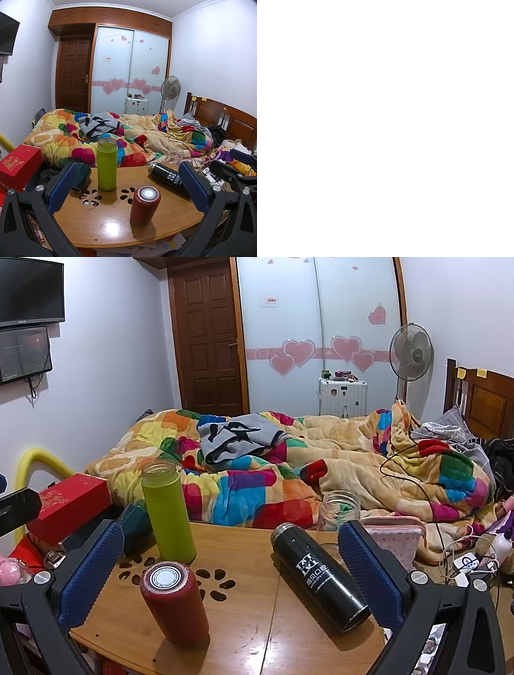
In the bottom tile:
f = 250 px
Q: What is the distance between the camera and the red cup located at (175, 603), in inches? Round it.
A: Approximately 9 in
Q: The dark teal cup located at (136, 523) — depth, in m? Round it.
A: Approximately 0.43 m
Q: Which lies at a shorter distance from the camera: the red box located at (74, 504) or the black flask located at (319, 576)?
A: The black flask
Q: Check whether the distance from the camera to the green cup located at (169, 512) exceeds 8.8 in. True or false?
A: True
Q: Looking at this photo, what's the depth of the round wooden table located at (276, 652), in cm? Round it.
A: Approximately 27 cm
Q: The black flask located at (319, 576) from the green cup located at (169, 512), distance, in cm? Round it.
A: Approximately 24 cm
